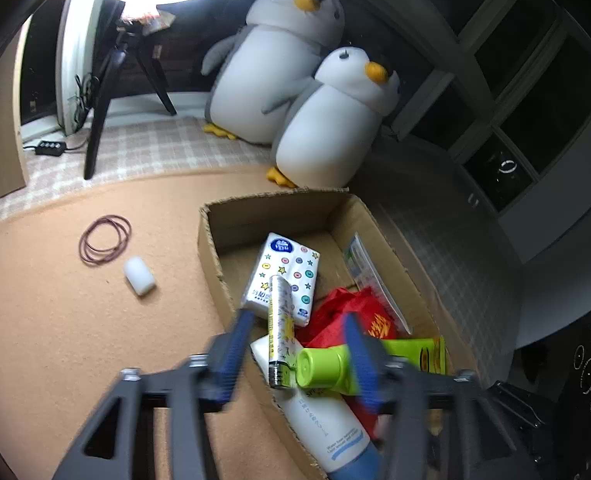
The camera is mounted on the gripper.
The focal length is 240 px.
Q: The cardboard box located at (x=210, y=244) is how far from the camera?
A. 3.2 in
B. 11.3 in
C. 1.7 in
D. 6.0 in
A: D. 6.0 in
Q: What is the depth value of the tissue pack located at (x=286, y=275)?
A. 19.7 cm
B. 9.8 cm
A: A. 19.7 cm
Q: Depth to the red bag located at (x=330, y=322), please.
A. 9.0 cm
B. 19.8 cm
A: B. 19.8 cm
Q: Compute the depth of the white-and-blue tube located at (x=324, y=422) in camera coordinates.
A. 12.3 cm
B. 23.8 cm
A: A. 12.3 cm
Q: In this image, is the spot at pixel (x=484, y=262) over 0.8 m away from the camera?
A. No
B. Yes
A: A. No
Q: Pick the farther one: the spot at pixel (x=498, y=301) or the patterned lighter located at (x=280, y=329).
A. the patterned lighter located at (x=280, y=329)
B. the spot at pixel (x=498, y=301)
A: B. the spot at pixel (x=498, y=301)
